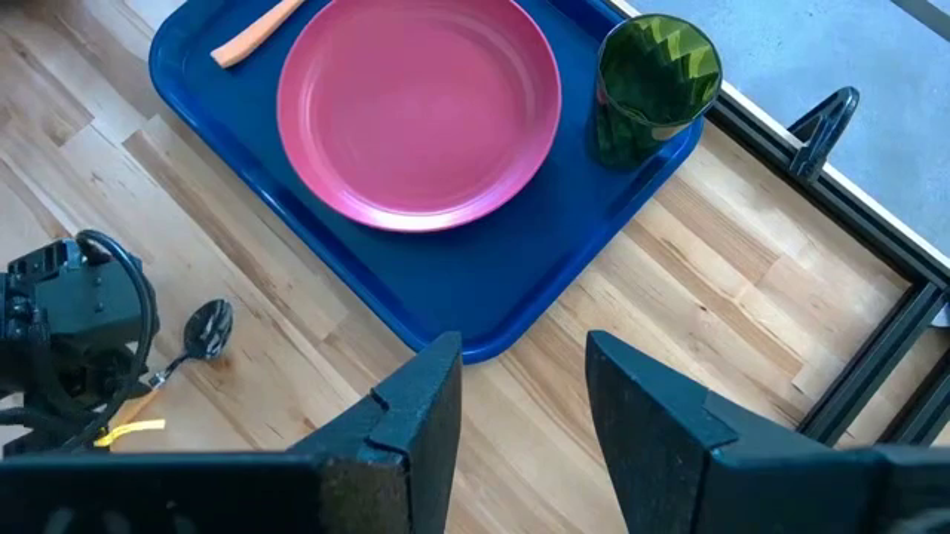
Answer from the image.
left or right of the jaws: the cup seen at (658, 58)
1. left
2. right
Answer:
2. right
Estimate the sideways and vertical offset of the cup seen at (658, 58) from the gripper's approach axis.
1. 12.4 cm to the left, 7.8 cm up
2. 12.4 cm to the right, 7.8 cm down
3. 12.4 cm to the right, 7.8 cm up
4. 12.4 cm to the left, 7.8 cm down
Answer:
3. 12.4 cm to the right, 7.8 cm up
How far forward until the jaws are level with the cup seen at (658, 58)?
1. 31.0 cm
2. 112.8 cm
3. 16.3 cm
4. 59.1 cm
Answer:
1. 31.0 cm
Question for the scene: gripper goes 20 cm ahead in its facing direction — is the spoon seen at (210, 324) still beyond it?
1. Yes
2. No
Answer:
1. Yes
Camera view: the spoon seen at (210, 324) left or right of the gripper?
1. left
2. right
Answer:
1. left
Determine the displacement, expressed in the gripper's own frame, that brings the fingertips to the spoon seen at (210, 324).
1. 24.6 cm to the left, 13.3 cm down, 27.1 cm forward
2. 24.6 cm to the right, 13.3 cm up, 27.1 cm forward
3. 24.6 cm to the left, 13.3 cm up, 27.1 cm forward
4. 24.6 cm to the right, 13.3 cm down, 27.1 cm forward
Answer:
1. 24.6 cm to the left, 13.3 cm down, 27.1 cm forward
